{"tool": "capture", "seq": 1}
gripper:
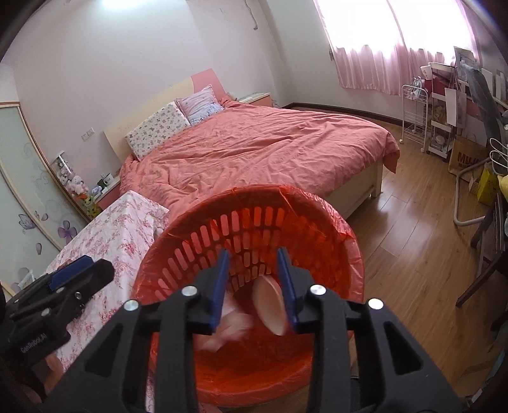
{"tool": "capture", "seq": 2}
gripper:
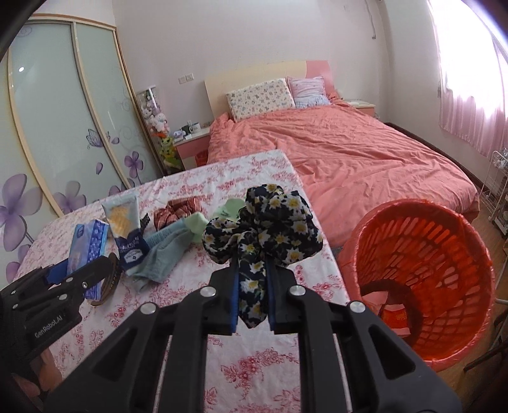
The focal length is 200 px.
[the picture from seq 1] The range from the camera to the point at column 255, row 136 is 1.12 m.
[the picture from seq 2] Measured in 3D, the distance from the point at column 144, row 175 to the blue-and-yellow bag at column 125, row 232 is 2.01 m.
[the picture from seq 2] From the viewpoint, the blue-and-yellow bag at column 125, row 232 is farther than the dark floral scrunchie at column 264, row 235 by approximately 0.12 m.
